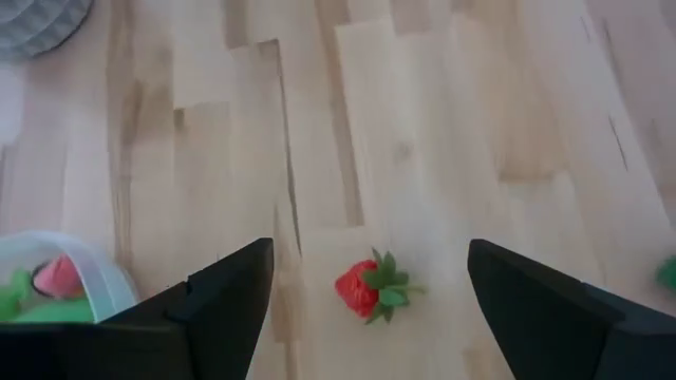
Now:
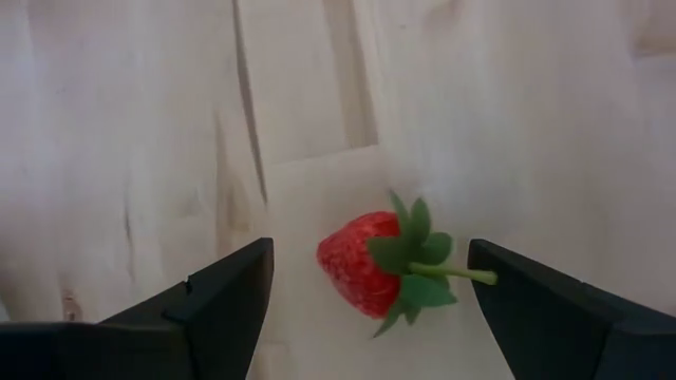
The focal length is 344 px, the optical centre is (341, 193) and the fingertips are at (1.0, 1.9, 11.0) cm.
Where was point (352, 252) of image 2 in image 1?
[353, 281]
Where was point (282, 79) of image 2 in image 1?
[313, 185]
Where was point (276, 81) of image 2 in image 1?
[310, 186]
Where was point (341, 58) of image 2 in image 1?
[348, 174]
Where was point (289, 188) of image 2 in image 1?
[317, 249]
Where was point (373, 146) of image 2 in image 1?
[361, 226]
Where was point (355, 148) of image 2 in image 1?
[351, 227]
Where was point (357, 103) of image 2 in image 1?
[357, 201]
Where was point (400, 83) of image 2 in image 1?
[383, 190]
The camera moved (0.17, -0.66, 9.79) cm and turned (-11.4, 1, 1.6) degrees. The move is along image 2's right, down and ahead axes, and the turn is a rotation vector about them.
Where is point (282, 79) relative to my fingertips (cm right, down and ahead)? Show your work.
Match in image 1: (313, 185)
Lens distortion: small
Corrected for the turn = (313, 185) rotated by (11.4, -1, -1.6) degrees = (305, 116)
Disparity in y = 116 − 79 = 37 px
Pixels from centre = 116 − 193 = -77 px
Depth = (focal length × move down − pixels from centre × move ahead) / disparity = (344 × (-0.66) − (-77) × 9.79) / 37 = (-227.04 − (-753.83)) / 37 = 526.79 / 37 = 14.2 cm
Right of the camera = (x − centre x) × depth / focal length = (282 − 341) × 14.2 / 344 = -2.4 cm
Down from the camera = (y − centre y) × depth / focal length = (79 − 193) × 14.2 / 344 = -4.7 cm
Offset = (right, down, depth) − fingertips = (-2.4, -4.7, 14.2) − (1.0, 1.9, 11.0) = (-3.4, -6.6, 3.2) cm
Is that point where the fingertips would close? no
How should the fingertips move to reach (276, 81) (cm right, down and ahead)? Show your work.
Match in image 1: (310, 186)
Lens distortion: small
Corrected for the turn = (310, 186) rotated by (11.4, -1, -1.6) degrees = (302, 117)
Disparity in y = 117 − 81 = 36 px
Pixels from centre = 117 − 193 = -76 px
Depth = (focal length × move down − pixels from centre × move ahead) / disparity = (344 × (-0.66) − (-76) × 9.79) / 36 = (-227.04 − (-744.04)) / 36 = 517 / 36 = 14.4 cm
Right of the camera = (x − centre x) × depth / focal length = (276 − 341) × 14.4 / 344 = -2.7 cm
Down from the camera = (y − centre y) × depth / focal length = (81 − 193) × 14.4 / 344 = -4.7 cm
Offset = (right, down, depth) − fingertips = (-2.7, -4.7, 14.4) − (1.0, 1.9, 11.0) = (-3.7, -6.6, 3.4) cm
Is that point where the fingertips would close? no
